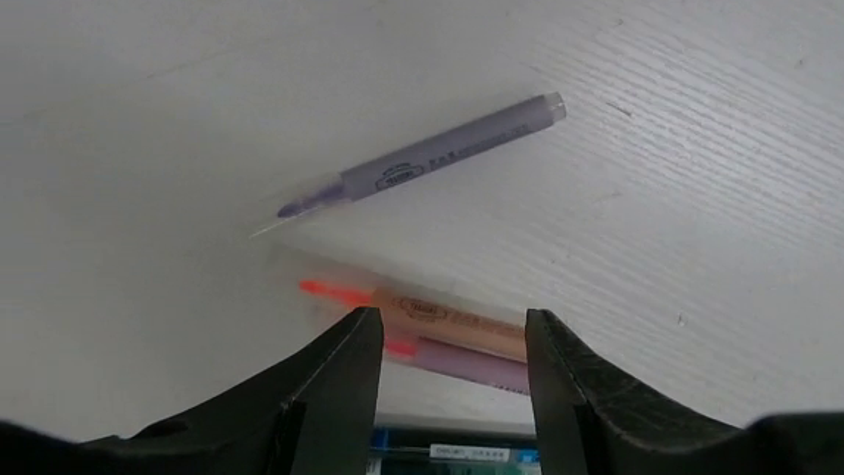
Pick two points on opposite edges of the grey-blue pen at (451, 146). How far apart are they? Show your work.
Actual span ≈ 10.9 cm
Opposite edges: (277, 212), (564, 104)
Span in the image = √((564 - 277)² + (212 - 104)²) = 307 px
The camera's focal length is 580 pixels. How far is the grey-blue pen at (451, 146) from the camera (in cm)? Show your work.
Distance = focal length · actual span / span in the image = 580 · 10.9 / 307 = 20.6 cm
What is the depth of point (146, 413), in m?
0.22
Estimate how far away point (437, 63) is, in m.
0.20
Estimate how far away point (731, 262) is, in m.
0.21
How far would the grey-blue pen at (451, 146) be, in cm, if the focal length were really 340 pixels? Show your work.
Distance = focal length · actual span / span in the image = 340 · 10.9 / 307 = 12.1 cm
